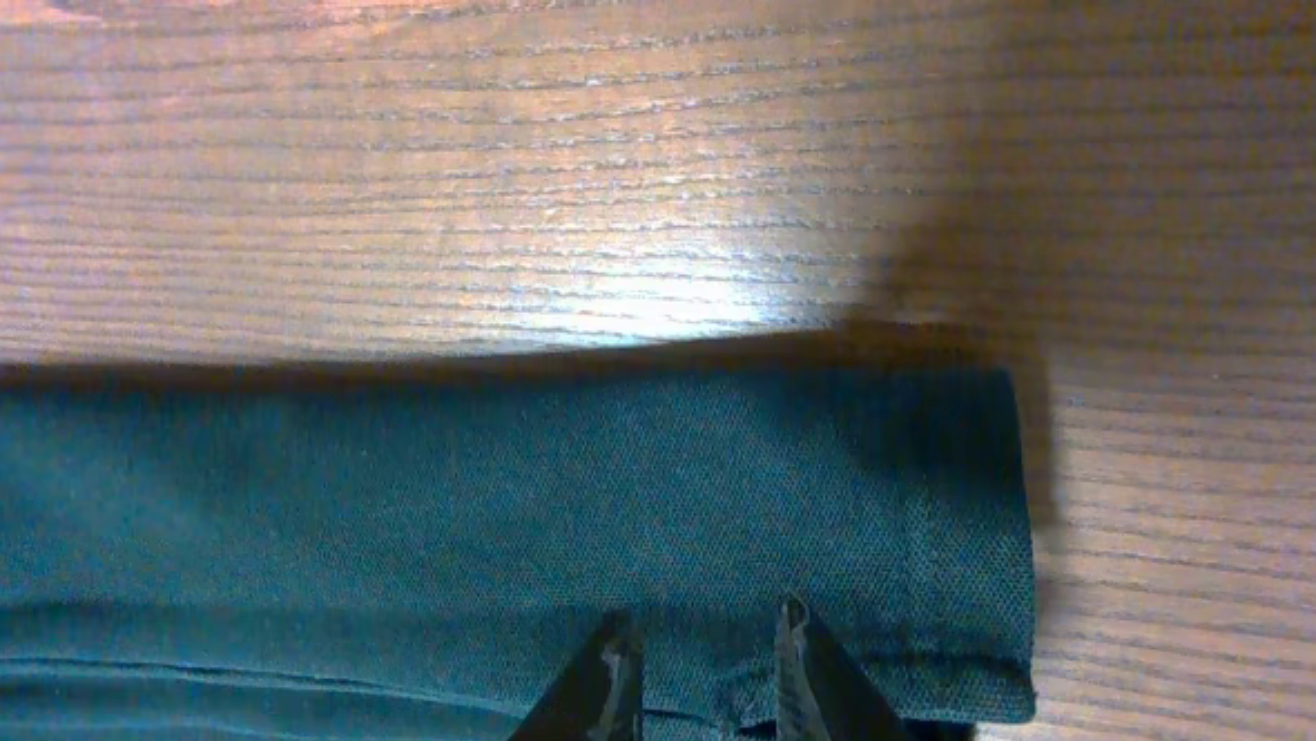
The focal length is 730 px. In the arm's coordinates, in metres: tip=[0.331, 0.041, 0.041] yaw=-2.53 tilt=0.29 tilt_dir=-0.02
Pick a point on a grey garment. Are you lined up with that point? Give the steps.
Grey garment: at (315, 572)
Going straight down, the gripper lands at: (754, 536)
Error right in the image ≈ -0.099 m
Error up in the image ≈ -0.021 m
Image right, in the arm's axes = (cos(yaw), sin(yaw)) = (cos(-2.53), sin(-2.53)) = (-0.819, -0.574)
Image up, in the arm's axes = (-sin(yaw), cos(yaw)) = (0.574, -0.819)
Move = error right × image right + error up × image up = -0.099 × (-0.819, -0.574) + (-0.021) × (0.574, -0.819) = (0.069, 0.074) m
New position = tip + move = (0.331, 0.041) + (0.069, 0.074) = (0.400, 0.115) m
Distance to move = √(0.069² + 0.074²) = 0.101 m
Lined up (within 0.02 m)? 0.101 ≥ 0.02, so no
